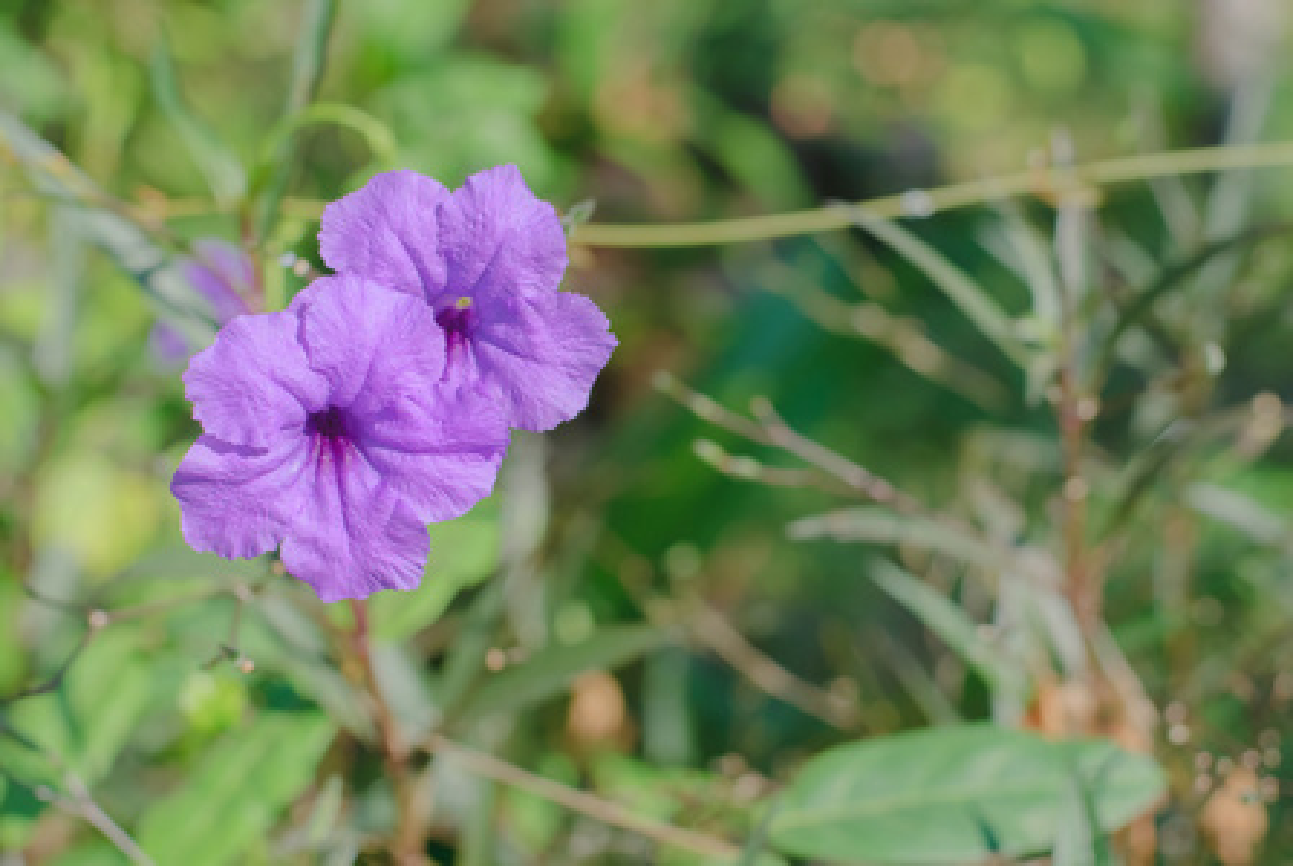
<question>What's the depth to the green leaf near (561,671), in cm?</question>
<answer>The green leaf near (561,671) sits about 36.2 cm away.</answer>
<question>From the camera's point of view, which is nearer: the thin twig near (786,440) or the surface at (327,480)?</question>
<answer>the surface at (327,480)</answer>
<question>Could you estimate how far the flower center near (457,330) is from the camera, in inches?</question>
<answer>The camera is 10.8 in from the flower center near (457,330).</answer>
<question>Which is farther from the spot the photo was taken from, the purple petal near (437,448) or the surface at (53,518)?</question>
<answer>My answer is the surface at (53,518).</answer>
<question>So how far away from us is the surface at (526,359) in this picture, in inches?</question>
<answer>Looks like 10.6 in.</answer>
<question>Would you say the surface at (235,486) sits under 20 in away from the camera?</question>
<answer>yes</answer>
